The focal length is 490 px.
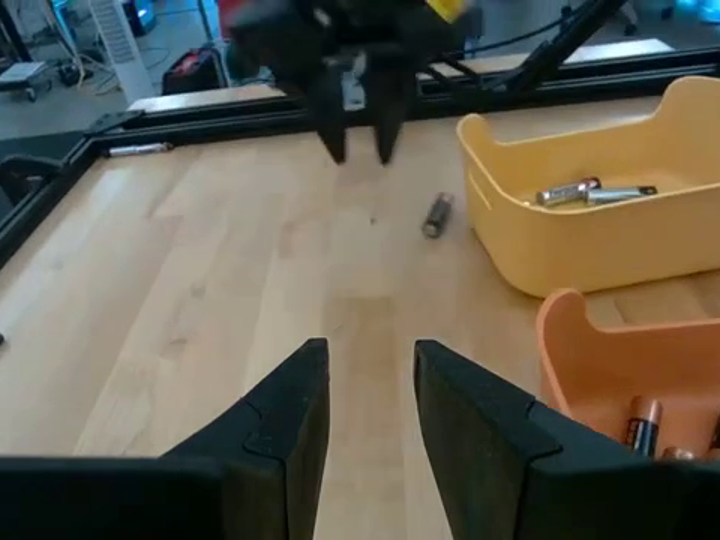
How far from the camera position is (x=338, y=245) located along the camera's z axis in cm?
39.2

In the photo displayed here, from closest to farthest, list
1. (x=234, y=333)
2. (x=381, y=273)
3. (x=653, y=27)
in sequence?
(x=234, y=333), (x=381, y=273), (x=653, y=27)

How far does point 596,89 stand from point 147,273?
49.2 cm

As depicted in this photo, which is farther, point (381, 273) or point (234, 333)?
point (381, 273)

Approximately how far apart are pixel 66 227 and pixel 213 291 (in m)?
0.210

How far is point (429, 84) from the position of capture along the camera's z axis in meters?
0.571

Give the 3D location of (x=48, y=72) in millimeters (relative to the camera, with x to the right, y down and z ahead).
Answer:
(-2395, -1518, 3602)

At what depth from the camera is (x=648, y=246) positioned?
291mm

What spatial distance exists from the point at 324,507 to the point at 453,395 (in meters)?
0.181

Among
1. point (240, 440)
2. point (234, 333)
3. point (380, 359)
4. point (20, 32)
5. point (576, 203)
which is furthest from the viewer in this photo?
point (20, 32)

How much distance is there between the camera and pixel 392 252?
0.378m

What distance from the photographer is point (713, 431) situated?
237 millimetres

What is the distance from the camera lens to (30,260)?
1.389 feet

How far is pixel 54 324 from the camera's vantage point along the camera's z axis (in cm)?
35.4

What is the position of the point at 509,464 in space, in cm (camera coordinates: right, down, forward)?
(1.9, 2.5, 6.3)

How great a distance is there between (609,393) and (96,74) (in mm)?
4459

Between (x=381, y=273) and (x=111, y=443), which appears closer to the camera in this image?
(x=111, y=443)

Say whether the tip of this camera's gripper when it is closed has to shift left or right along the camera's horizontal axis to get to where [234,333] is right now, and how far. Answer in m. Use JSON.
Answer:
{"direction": "left", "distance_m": 0.090}

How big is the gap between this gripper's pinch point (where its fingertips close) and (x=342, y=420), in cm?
17.2

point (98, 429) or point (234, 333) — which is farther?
point (234, 333)

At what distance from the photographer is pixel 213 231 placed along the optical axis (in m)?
0.426

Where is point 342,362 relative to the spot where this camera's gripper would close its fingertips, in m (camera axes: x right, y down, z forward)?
(-0.015, 0.037, 0.191)

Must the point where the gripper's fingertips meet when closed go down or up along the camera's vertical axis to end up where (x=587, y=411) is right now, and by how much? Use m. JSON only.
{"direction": "down", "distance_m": 0.052}

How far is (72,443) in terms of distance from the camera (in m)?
0.272

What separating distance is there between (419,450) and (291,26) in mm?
237

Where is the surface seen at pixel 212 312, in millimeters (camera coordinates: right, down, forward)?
(-107, 31, 347)

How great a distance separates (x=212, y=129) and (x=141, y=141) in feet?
0.294
